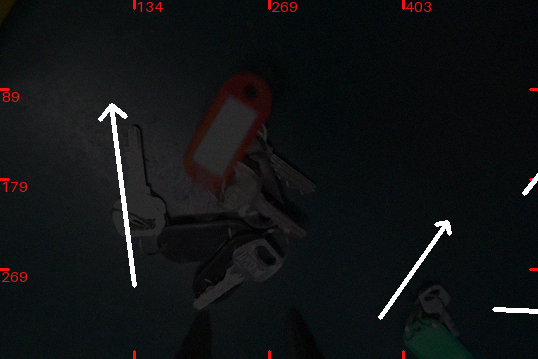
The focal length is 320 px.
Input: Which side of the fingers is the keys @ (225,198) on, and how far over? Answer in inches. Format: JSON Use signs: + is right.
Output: {"right_in": -0.3}
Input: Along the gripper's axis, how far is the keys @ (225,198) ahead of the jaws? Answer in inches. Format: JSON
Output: {"estimate_in": 2.5}
